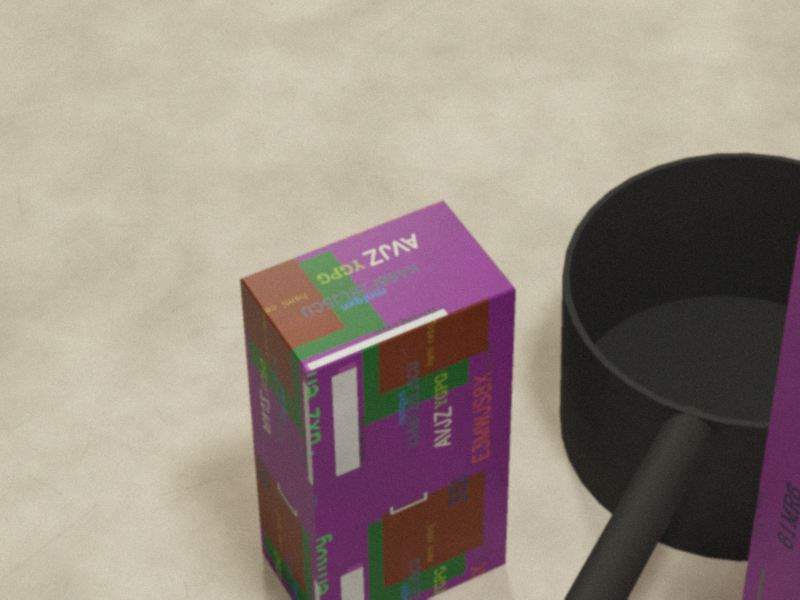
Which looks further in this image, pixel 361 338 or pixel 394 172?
pixel 394 172

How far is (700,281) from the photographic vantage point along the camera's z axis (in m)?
1.167

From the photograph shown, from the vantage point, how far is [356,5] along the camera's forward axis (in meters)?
1.341

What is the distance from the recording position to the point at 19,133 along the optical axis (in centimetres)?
126.9

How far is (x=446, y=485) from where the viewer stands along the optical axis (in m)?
1.003

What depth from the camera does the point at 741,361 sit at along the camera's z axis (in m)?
1.145

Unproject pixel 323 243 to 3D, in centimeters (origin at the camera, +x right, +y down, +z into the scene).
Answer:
(-3.9, -2.9, 120.9)

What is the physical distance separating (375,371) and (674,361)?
0.852ft

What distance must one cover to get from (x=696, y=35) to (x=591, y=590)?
492 millimetres

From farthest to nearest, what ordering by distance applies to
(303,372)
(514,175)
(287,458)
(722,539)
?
(514,175) → (722,539) → (287,458) → (303,372)

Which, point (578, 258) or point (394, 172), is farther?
point (394, 172)

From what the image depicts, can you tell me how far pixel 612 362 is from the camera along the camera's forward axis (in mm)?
1145

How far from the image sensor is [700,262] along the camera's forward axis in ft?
3.800

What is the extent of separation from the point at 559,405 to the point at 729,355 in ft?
0.288

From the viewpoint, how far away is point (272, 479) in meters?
1.009

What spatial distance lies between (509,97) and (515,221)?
96 millimetres

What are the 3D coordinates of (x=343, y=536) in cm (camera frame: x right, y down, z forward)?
(-2.3, 9.8, 98.9)
